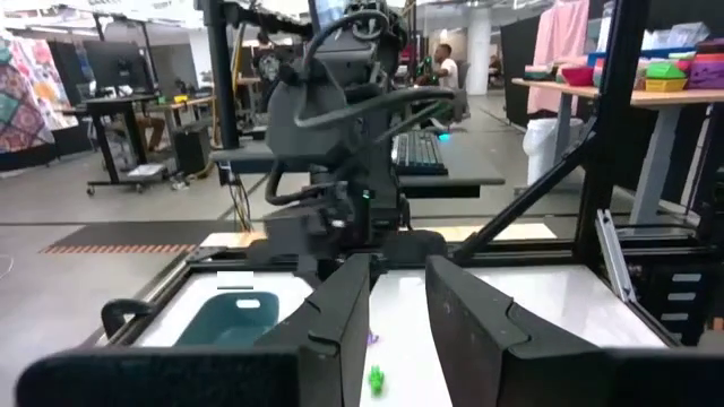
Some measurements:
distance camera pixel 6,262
Pixel 6,262 sits about 255.9 centimetres away.
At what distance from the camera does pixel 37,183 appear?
Close to 423.8 centimetres.
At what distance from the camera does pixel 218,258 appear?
Approximately 71.5 centimetres.
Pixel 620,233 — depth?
72.2 centimetres, roughly.
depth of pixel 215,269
I'd say 68.2 centimetres.
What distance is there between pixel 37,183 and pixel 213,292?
Roughly 509.7 centimetres.
